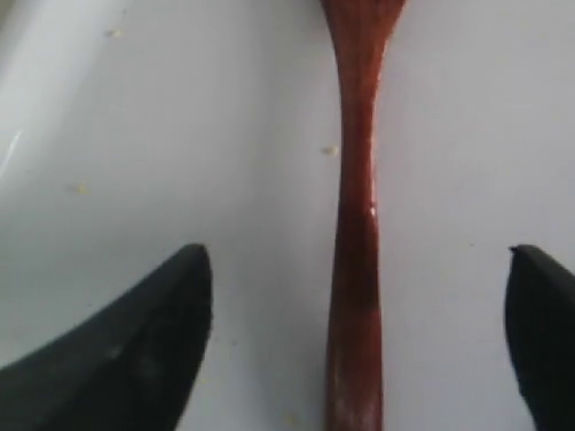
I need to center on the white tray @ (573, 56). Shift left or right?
right
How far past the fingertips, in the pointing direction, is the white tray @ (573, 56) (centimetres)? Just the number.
4.0
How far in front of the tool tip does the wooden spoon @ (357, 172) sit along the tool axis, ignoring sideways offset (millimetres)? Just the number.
26
